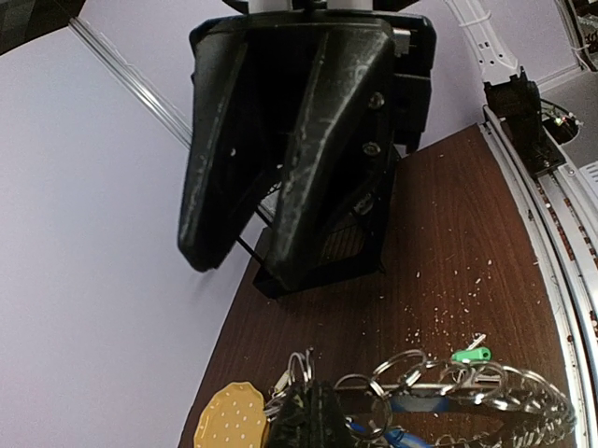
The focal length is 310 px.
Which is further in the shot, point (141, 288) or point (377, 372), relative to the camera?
point (141, 288)

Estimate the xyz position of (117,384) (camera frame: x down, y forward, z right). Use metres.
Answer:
(0.309, 0.511, -0.390)

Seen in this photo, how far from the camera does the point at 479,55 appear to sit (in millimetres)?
367

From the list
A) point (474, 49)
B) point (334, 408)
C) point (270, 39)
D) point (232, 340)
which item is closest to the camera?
point (334, 408)

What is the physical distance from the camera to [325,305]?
1.855 ft

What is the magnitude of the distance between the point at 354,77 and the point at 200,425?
64.2 centimetres

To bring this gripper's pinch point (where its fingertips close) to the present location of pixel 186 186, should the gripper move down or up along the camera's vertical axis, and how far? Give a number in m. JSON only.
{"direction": "up", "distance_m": 0.065}

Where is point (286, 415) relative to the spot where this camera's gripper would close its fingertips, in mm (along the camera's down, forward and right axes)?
(-6, -23, -6)

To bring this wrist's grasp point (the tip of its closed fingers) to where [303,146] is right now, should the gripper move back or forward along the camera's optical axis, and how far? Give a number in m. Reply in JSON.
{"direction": "back", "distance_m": 0.019}

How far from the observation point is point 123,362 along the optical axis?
1.778ft

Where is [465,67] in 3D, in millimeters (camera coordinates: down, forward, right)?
(-362, 564, 345)

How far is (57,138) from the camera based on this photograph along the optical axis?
56.4 cm

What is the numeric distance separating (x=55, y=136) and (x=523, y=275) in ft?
3.127

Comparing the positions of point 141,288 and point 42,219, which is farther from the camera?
point 141,288

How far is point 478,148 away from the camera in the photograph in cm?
56.3

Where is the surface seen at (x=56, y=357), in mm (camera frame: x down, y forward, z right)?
(237, 437, -482)

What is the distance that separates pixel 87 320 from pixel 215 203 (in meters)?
0.633

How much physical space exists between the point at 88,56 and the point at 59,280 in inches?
26.10

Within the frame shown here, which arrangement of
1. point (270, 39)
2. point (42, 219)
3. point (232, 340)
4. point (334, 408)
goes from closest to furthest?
point (334, 408), point (270, 39), point (42, 219), point (232, 340)

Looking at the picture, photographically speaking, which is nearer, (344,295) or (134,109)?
(344,295)

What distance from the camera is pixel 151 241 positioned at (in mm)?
700

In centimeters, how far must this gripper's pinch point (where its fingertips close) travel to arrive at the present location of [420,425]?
30.3

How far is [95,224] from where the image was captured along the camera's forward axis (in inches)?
23.55

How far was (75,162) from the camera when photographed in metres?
0.592

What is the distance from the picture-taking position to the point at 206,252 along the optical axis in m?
0.082

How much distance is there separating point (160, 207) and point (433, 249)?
2.131 ft

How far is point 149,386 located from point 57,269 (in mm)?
316
